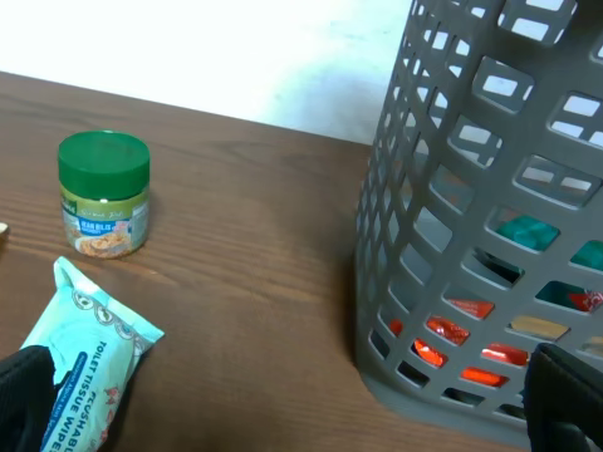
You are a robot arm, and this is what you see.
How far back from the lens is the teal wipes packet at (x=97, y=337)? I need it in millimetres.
224 mm
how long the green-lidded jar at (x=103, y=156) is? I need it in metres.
0.100 m
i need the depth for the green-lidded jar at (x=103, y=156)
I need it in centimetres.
29.7 cm
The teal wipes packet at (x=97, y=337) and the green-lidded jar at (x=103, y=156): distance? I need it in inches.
5.4 in
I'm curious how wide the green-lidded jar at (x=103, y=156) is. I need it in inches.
2.4 in
